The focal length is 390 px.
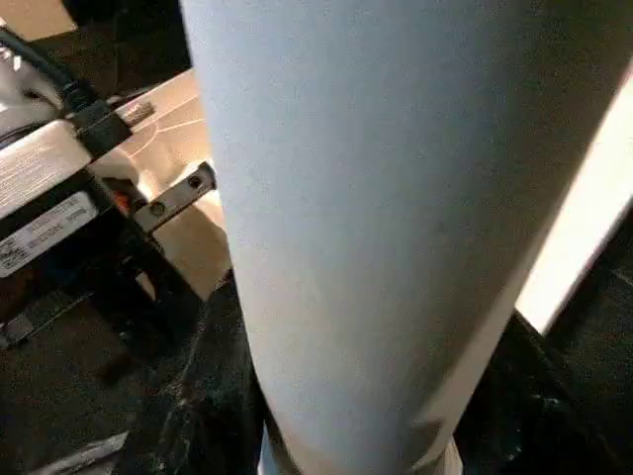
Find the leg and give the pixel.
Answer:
(336, 198)

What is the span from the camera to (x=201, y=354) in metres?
0.068

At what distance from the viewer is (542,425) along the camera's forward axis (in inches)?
2.53
